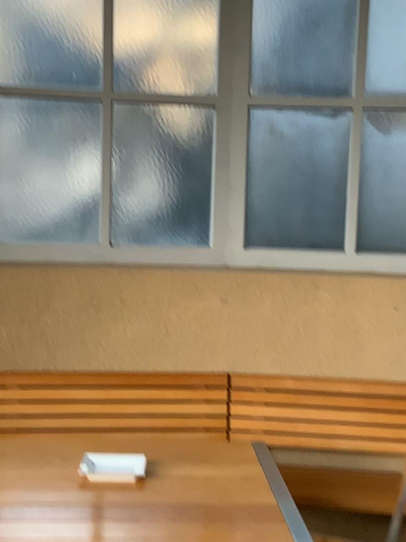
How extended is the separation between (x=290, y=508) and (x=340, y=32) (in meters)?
2.26

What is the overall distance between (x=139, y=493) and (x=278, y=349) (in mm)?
1444

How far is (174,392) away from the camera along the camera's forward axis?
3609 mm

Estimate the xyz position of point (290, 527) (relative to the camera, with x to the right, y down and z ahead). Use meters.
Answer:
(0.23, 0.67, 2.16)

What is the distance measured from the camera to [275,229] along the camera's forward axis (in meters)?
3.79

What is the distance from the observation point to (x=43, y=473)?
247 centimetres

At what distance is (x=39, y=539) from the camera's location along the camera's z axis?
1997 mm

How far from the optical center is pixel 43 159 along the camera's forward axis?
3.68m

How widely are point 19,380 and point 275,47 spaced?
1.87 meters

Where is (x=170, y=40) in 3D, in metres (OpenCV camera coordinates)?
(-0.14, -1.04, 3.67)

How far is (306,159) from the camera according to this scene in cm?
376

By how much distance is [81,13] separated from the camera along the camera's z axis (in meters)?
3.60

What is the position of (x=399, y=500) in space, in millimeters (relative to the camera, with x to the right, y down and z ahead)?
(557, 651, 2328)

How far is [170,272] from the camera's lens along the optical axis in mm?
3653

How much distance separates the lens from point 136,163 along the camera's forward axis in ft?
12.3

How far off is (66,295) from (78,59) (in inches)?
41.4
